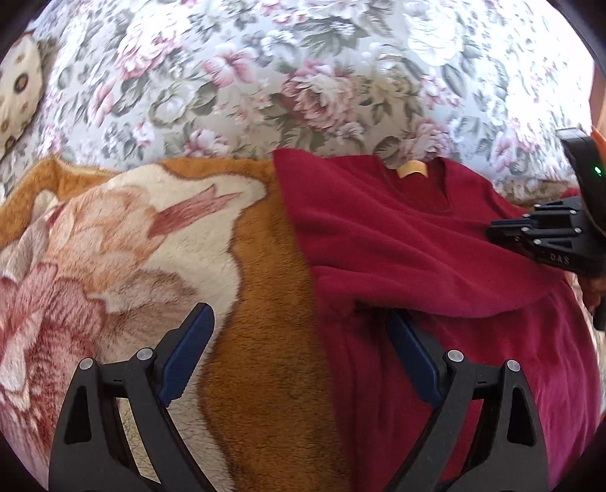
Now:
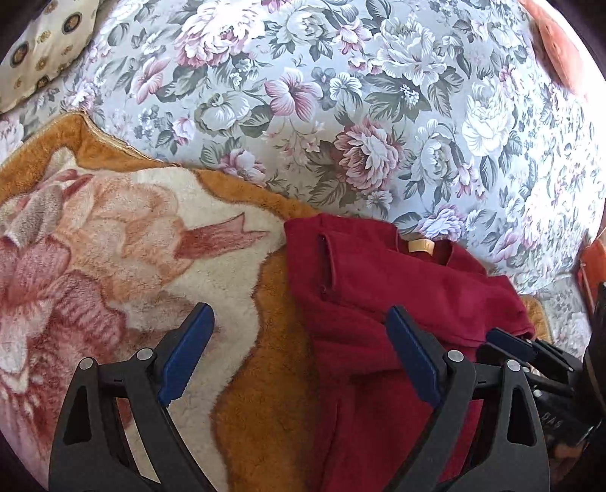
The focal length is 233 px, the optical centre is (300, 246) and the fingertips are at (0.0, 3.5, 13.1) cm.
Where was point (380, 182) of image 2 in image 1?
[343, 115]
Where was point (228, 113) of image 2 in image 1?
[177, 103]
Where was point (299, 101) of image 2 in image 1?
[237, 68]
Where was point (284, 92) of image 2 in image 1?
[222, 65]
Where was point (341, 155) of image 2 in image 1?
[294, 101]
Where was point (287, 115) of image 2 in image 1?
[231, 83]
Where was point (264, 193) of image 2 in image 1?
[231, 161]
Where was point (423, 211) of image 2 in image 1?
[400, 132]
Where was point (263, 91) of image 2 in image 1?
[203, 72]
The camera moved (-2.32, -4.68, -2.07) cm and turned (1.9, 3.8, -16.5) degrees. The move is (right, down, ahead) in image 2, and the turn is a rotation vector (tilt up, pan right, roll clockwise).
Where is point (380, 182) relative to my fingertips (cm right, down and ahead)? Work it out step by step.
Same point in image 1: (343, 115)
Lens distortion: too large to triangulate
Estimated depth ≈ 26.1 cm
Right of the camera ≈ 9.6 cm
Down from the camera ≈ -7.8 cm
Offset = (right, down, depth) - fingertips = (9.6, -7.8, 26.1) - (0.0, 3.5, 13.1) = (9.6, -11.3, 13.0) cm
Between the fingers? no
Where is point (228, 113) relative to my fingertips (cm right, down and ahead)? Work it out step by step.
Same point in image 1: (177, 103)
Lens distortion: too large to triangulate
Estimated depth ≈ 23.1 cm
Right of the camera ≈ -8.4 cm
Down from the camera ≈ -15.6 cm
Offset = (right, down, depth) - fingertips = (-8.4, -15.6, 23.1) - (0.0, 3.5, 13.1) = (-8.4, -19.1, 10.0) cm
Between the fingers? no
